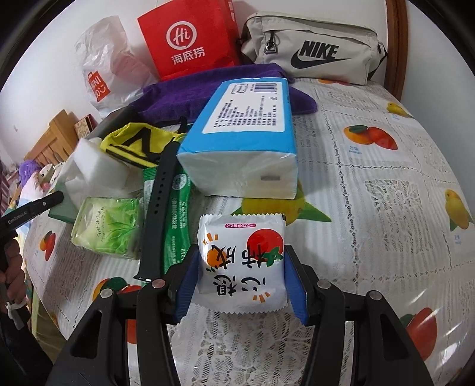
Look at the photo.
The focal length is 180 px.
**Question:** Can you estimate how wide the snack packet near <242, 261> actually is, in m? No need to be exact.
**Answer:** 0.05 m

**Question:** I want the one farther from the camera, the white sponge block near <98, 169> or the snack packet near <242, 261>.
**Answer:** the white sponge block

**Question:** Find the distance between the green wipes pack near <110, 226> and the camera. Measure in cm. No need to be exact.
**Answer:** 13 cm

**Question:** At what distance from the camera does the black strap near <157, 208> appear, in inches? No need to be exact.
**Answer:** 6 in

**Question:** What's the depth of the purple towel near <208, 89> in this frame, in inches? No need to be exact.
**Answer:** 14 in

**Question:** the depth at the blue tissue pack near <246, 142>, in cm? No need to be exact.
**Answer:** 12 cm

